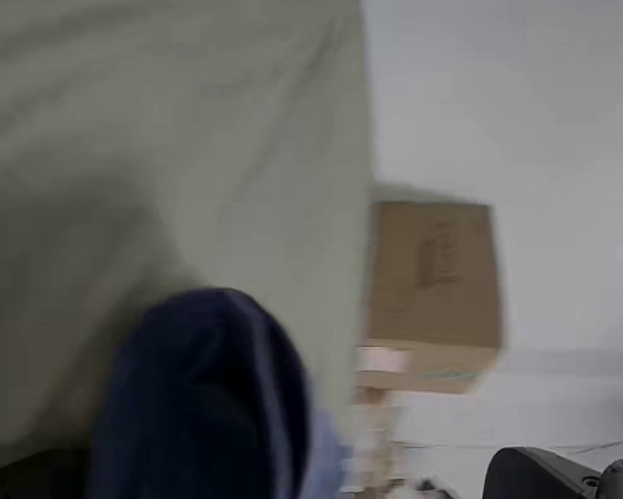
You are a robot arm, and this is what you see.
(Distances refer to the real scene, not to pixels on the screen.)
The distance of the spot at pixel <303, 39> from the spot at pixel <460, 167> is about forty-four inches.
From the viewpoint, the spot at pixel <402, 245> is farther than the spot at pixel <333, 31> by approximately thirty-five inches.
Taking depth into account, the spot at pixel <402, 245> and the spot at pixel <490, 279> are fourteen inches apart.
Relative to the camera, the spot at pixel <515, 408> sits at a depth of one hundred twelve inches.
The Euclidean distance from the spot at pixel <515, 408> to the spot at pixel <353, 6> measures one hundred thirty-eight inches.
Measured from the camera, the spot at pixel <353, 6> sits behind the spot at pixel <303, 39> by fourteen inches.
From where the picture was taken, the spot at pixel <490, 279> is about forty-seven inches away.
